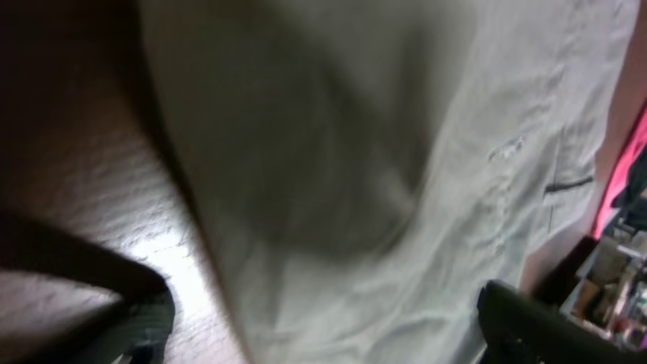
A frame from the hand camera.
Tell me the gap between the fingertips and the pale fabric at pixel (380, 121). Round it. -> approx. 7 cm
